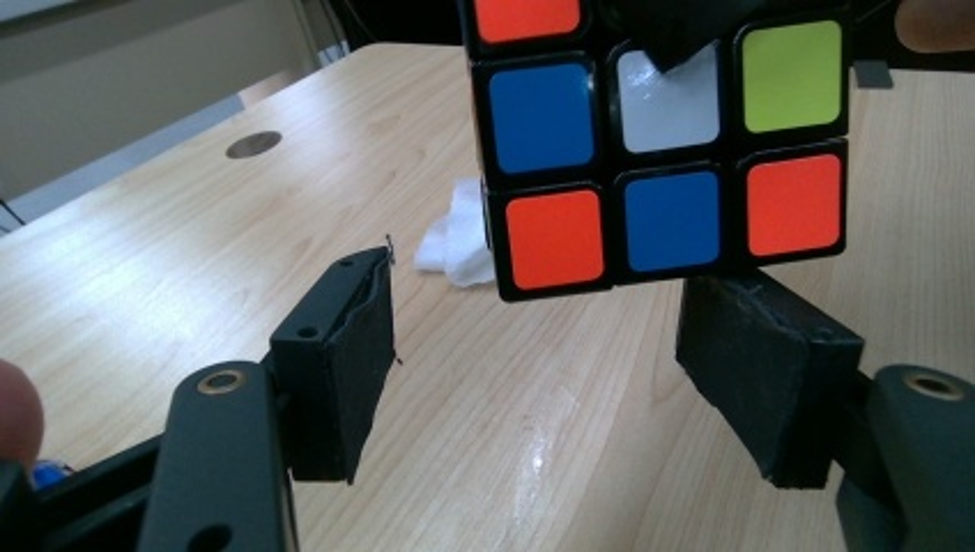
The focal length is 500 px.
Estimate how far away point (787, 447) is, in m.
0.070
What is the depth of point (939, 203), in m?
0.251
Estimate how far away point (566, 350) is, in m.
0.216
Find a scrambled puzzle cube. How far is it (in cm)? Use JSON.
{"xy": [665, 175], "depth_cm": 7.4}
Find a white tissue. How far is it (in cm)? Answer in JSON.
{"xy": [451, 254], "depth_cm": 26.3}
